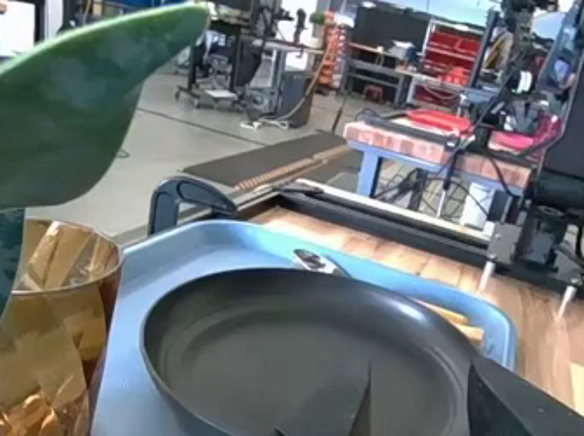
How much do the fingers need to go left or right to get in line with the cup located at 38,343, in cm? -> 15.9 centimeters left.
Would a 9 centimeters advance of the TCP along its approach vector fall short of the cup located at 38,343? Yes or no? -> Yes.
